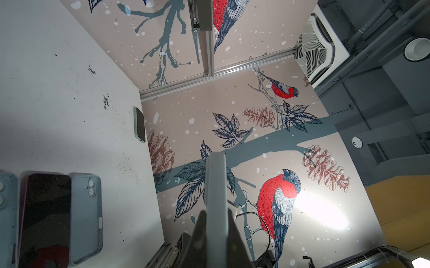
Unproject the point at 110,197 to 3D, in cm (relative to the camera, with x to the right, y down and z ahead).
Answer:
(-27.2, 16.4, 39.8)

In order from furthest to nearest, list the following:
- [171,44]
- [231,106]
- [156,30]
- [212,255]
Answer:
[231,106] → [171,44] → [156,30] → [212,255]

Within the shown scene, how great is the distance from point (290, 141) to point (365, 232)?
48.3cm

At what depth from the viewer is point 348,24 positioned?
1.894m

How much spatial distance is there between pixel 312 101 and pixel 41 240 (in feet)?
3.392

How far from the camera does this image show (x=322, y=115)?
79.4 centimetres

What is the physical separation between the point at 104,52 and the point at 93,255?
2.055 feet

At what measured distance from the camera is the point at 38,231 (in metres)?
0.223

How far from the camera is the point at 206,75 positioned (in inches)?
34.74

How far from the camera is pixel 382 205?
1.052 meters

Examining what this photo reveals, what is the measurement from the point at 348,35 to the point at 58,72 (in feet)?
8.878

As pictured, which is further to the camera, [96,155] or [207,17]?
[207,17]

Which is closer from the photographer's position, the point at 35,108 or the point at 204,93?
the point at 35,108

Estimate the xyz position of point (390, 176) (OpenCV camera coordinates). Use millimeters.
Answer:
(1865, 456, 1596)

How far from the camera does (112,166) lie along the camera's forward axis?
435 mm

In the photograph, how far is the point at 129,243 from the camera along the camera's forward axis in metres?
0.417

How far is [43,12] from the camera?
0.345 metres
